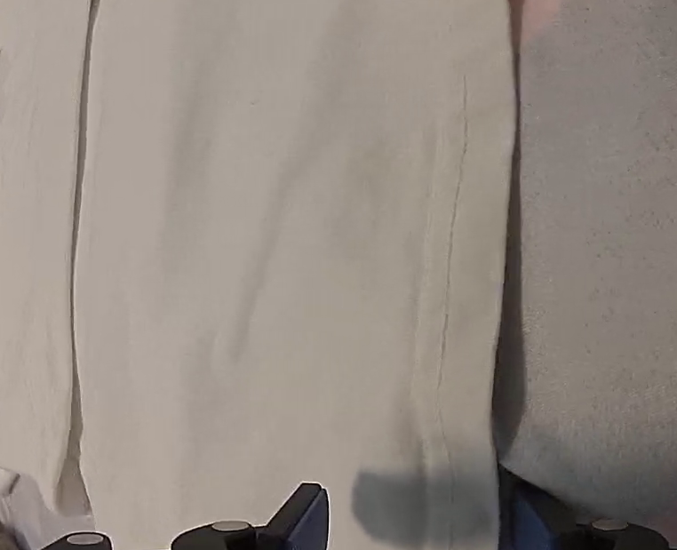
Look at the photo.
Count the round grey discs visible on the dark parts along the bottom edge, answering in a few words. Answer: Three round discs.
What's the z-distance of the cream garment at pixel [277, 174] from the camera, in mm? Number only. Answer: 193
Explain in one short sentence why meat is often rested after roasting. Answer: Resting lets the juices settle so the meat stays moist when cut.
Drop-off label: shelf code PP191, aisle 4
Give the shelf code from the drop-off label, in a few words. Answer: Shelf code PP191
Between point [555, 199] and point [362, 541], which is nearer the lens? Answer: point [555, 199]
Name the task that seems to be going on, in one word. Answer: Folding
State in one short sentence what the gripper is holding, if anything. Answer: The gripper doesn't appear to be holding anything.
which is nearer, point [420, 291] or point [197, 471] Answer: point [420, 291]
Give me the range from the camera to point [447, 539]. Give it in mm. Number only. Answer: 143
